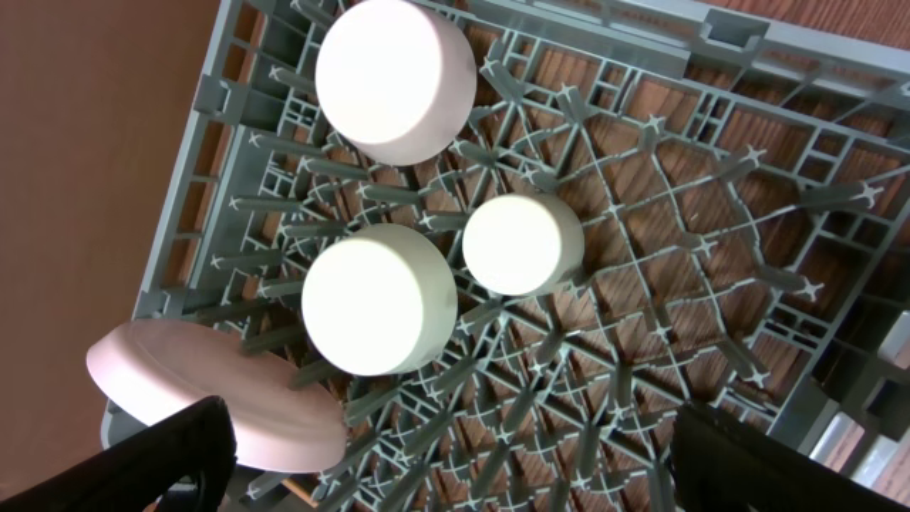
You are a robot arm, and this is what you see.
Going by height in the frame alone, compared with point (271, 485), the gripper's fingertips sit higher.
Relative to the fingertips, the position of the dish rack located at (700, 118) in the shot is higher.
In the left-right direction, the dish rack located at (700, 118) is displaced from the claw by 0.173 meters to the right.
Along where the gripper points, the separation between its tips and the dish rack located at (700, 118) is 0.261 meters.
